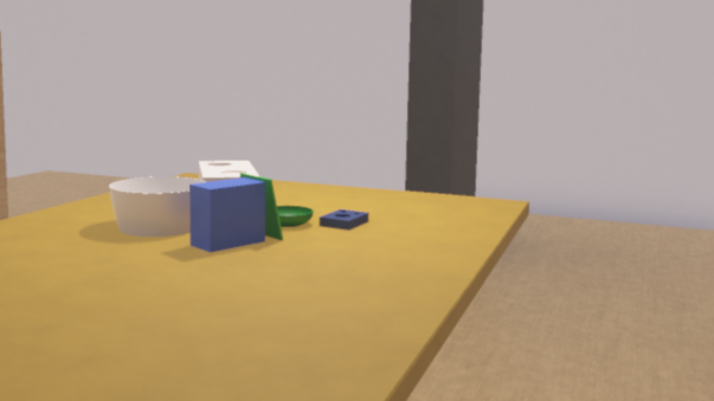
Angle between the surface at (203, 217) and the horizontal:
90 degrees
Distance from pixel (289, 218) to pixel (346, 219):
3.7 inches
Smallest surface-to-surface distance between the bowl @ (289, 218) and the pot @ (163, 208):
3.8 inches
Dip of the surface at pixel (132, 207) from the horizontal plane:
81 degrees
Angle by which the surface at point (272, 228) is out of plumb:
13 degrees
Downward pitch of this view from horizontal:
11 degrees
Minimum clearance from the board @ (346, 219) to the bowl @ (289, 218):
0.5 inches
